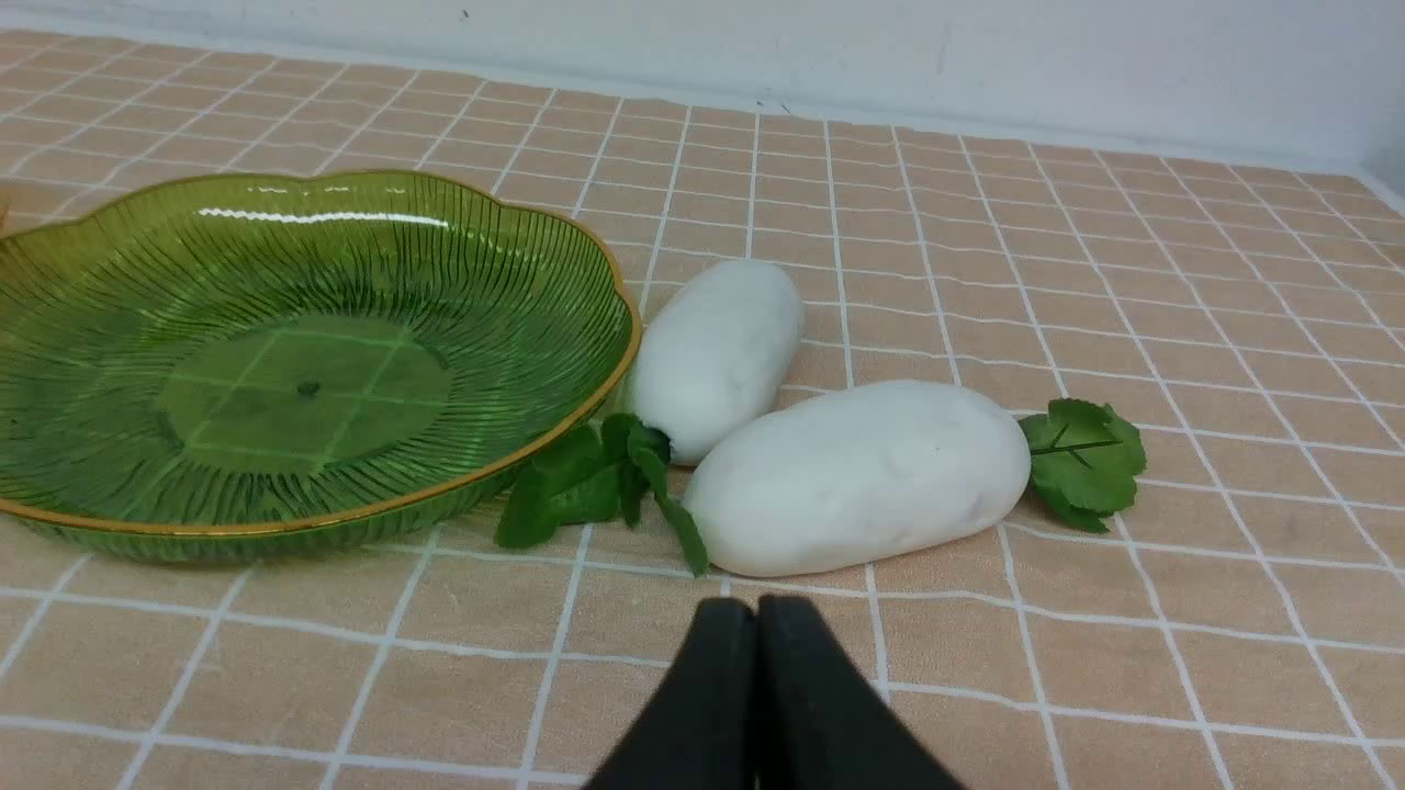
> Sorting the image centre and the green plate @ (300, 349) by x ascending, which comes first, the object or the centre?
The object.
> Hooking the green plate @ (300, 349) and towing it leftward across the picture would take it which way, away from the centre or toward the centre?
Away from the centre.
